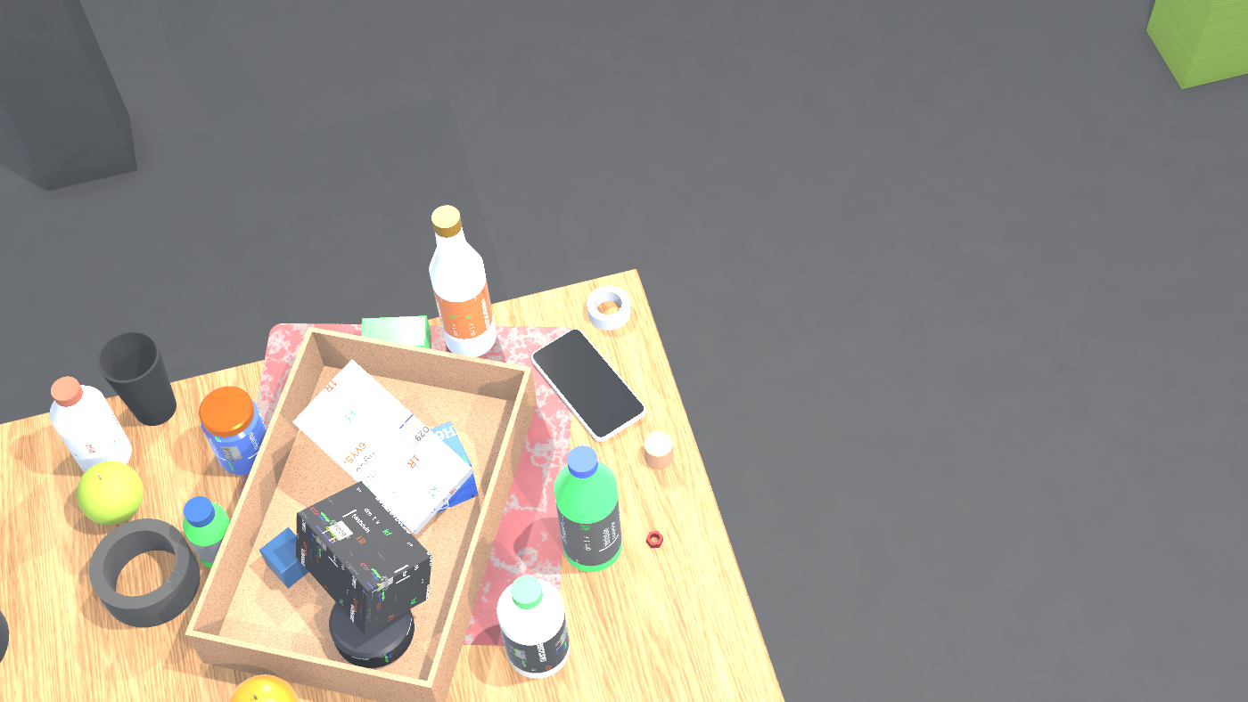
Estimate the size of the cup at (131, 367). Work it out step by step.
Physical span ≈ 11.3 cm
Edges: (120, 332), (151, 424)
Span in pixels = √((151 − 120)² + (424 − 332)²) = 97 px
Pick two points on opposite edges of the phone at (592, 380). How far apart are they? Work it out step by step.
Physical span ≈ 6.9 cm
Edges: (565, 403), (610, 366)
Span in pixels = √((610 − 565)² + (403 − 366)²) = 58 px
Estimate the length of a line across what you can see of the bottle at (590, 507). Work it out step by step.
Physical span ≈ 6.2 cm
Edges: (557, 511), (618, 505)
Span in pixels = √((618 − 557)² + (511 − 505)²) = 61 px
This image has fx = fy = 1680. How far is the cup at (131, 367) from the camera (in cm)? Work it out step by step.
Distance from the camera = focal length × physical span / span in pixels = 1680 × 11.3 / 97 = 195.7 cm
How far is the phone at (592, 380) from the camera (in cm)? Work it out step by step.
Distance from the camera = focal length × physical span / span in pixels = 1680 × 6.9 / 58 = 199.9 cm
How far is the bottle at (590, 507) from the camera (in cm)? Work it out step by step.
Distance from the camera = focal length × physical span / span in pixels = 1680 × 6.2 / 61 = 170.8 cm
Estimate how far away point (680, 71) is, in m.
3.172
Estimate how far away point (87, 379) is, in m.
2.847
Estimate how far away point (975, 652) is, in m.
2.526
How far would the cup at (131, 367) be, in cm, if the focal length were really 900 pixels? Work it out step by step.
Distance from the camera = focal length × physical span / span in pixels = 900 × 11.3 / 97 = 104.8 cm
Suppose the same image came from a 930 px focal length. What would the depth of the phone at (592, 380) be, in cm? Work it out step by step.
Distance from the camera = focal length × physical span / span in pixels = 930 × 6.9 / 58 = 110.6 cm
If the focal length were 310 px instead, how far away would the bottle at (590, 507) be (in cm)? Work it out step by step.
Distance from the camera = focal length × physical span / span in pixels = 310 × 6.2 / 61 = 31.5 cm
